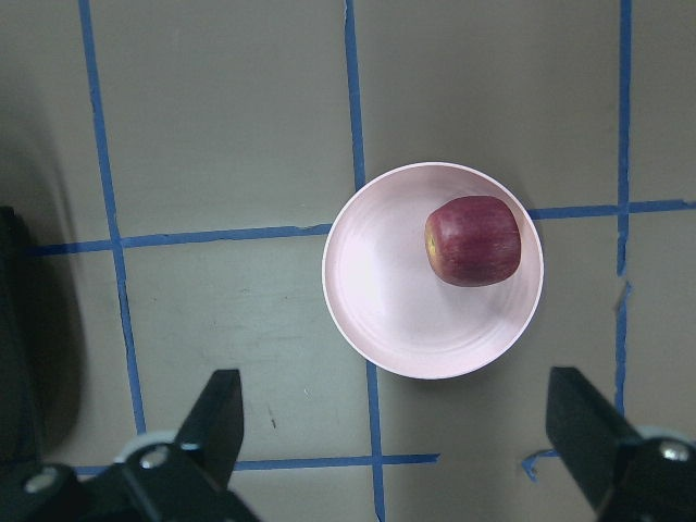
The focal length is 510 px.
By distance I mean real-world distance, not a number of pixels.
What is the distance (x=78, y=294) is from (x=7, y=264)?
0.215 ft

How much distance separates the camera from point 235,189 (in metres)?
0.476

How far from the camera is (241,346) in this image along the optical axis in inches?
19.64

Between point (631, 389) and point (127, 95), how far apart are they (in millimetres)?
550

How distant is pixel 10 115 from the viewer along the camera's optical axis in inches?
18.66

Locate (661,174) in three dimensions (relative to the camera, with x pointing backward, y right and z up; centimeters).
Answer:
(-45.8, 27.5, 7.6)

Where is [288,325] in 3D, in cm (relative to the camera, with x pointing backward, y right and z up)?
(-49.4, -6.6, -6.5)

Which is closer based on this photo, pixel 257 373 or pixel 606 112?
pixel 606 112

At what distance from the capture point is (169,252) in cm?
48.8

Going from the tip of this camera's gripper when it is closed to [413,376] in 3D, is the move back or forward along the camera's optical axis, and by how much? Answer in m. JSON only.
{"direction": "forward", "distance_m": 0.304}

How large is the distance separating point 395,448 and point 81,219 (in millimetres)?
379

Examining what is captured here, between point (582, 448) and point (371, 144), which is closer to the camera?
point (582, 448)

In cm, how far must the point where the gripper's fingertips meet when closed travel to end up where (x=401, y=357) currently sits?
32.2

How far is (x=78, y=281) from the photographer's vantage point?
1.625 ft

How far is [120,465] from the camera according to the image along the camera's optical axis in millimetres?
99

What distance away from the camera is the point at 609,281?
1.556 ft

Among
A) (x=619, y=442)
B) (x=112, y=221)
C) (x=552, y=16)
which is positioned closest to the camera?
(x=619, y=442)

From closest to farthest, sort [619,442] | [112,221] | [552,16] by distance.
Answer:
[619,442] < [552,16] < [112,221]

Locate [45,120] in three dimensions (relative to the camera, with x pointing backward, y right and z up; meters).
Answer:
(-0.473, -0.291, 0.130)

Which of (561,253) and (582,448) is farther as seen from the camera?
(561,253)

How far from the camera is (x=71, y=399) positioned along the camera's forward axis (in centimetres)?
51.5

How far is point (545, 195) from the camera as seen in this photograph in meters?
0.464

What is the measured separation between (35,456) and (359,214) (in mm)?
403

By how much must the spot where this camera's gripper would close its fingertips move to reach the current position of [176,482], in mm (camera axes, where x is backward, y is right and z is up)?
(66, -45, -2)

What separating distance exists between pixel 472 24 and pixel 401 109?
0.094 m

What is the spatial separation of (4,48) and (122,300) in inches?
10.04

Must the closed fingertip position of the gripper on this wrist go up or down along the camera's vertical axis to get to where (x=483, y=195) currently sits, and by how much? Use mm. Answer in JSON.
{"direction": "up", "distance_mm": 95}
